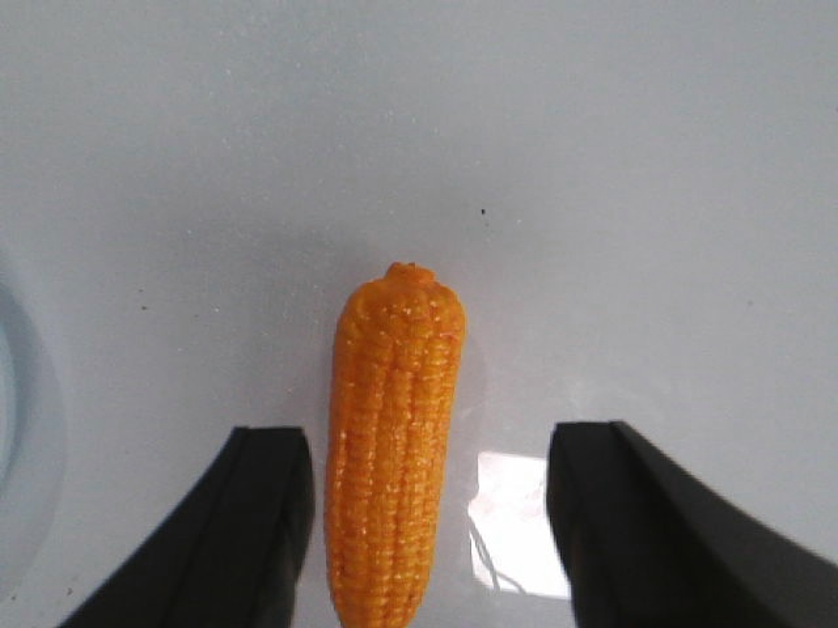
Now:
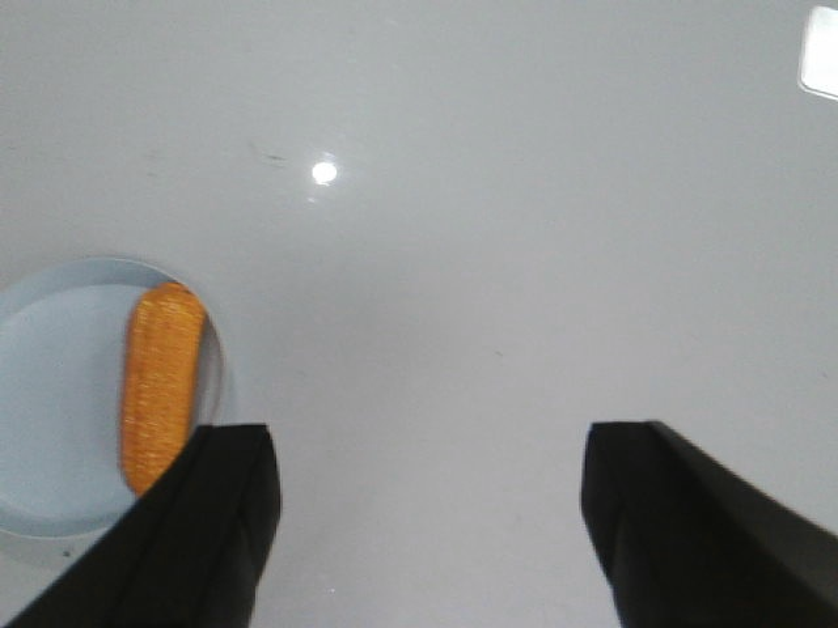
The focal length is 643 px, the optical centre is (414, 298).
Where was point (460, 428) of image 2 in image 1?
hidden
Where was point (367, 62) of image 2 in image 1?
out of view
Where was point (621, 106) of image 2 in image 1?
out of view
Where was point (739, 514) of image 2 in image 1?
on the gripper
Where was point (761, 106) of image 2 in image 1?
out of view
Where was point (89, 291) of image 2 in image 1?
out of view
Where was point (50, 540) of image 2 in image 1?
out of view
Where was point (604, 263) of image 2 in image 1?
out of view
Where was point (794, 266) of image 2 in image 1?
out of view
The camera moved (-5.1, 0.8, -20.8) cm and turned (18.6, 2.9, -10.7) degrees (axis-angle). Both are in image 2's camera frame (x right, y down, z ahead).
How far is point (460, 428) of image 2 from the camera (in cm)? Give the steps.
In image 1: hidden, so can't triangulate
Depth by eye ≈ 44.3 cm
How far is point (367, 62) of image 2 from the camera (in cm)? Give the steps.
In image 1: out of view, so can't triangulate
Depth by eye ≈ 53.1 cm
